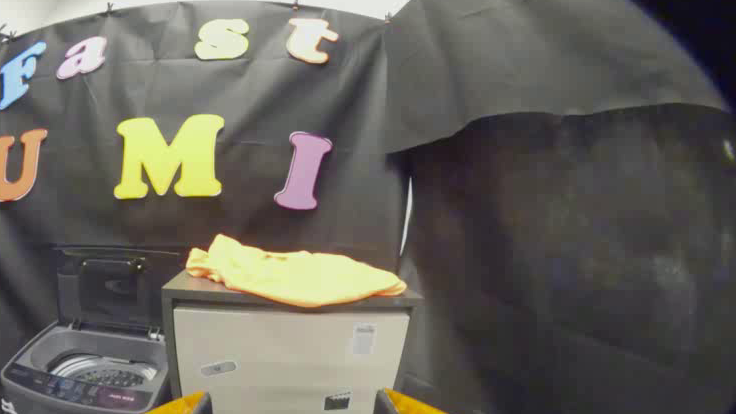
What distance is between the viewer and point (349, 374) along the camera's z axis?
1.424ft

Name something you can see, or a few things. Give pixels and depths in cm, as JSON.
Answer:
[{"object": "cabinet", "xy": [289, 407], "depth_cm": 40.7}, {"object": "clothes", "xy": [293, 274], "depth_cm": 47.3}, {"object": "open washing machine", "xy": [89, 386], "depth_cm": 31.4}]

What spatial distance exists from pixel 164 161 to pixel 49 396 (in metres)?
0.839

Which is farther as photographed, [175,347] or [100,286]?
[100,286]

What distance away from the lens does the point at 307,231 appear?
1.069 meters

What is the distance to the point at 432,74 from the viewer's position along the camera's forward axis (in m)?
0.862

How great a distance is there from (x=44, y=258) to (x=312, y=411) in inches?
44.01

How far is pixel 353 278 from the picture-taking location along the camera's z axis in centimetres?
47.9

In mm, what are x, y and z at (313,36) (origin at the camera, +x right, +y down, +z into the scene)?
(-152, -757, 1045)

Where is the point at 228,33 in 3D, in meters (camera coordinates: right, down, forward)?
(-0.438, -0.769, 0.933)

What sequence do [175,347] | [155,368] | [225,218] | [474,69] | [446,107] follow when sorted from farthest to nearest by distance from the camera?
[225,218], [446,107], [474,69], [155,368], [175,347]

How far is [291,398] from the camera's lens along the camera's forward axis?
1.336ft

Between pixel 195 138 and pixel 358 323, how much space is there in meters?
0.840

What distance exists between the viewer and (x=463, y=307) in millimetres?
788

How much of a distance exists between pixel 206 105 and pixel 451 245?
0.898 m

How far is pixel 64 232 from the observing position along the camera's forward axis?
0.735 m

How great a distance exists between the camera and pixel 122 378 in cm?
47.2

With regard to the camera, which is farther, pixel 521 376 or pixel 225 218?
pixel 225 218
